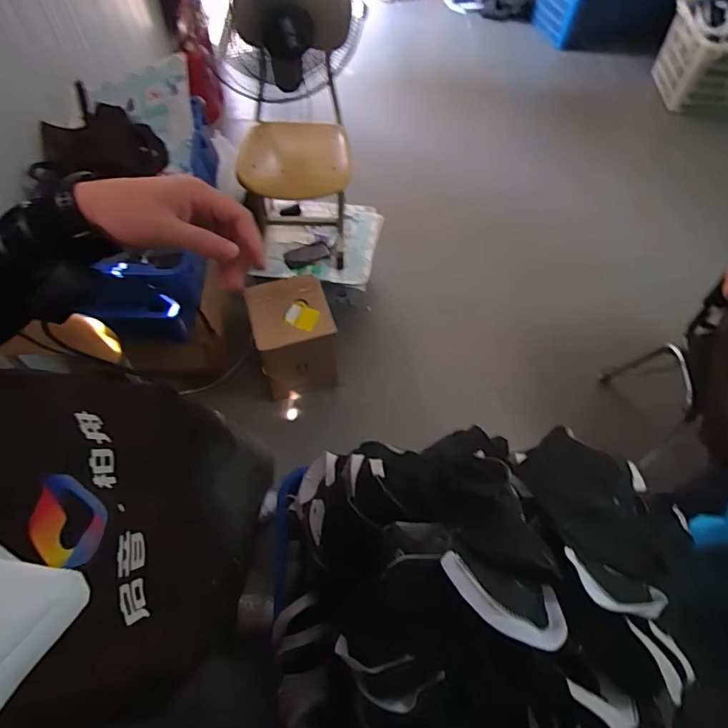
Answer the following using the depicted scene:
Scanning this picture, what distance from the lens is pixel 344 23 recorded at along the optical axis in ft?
4.550

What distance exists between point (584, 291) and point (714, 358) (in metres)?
0.740

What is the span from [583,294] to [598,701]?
1.709 m

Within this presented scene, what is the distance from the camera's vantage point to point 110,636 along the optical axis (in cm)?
37.8

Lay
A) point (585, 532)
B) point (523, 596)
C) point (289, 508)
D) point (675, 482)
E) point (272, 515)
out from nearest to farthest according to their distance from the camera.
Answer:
1. point (523, 596)
2. point (585, 532)
3. point (289, 508)
4. point (675, 482)
5. point (272, 515)

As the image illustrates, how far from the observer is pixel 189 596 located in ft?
1.667

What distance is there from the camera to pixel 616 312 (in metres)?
1.980

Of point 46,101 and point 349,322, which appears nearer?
point 46,101

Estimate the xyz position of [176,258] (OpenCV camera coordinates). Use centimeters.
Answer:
(-45.2, -25.5, 117.0)

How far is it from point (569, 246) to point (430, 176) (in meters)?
0.732

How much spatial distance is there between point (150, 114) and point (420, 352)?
4.452 feet

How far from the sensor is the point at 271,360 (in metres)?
1.579

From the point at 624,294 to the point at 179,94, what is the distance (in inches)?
69.85

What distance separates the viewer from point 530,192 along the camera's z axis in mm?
2269

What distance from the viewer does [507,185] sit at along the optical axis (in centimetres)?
228.4

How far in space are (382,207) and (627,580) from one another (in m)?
1.908

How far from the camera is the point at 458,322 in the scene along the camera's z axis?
7.175 feet

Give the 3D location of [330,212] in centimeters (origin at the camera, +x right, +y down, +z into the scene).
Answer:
(-13.4, -60.9, 194.9)

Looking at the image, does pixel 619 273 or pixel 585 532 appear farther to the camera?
pixel 619 273

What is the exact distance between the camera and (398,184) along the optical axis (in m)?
2.313

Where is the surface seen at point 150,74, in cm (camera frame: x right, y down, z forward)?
(-63.0, -85.3, 142.9)

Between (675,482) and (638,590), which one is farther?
(675,482)

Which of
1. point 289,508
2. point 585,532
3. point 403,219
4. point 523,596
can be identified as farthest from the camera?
point 403,219
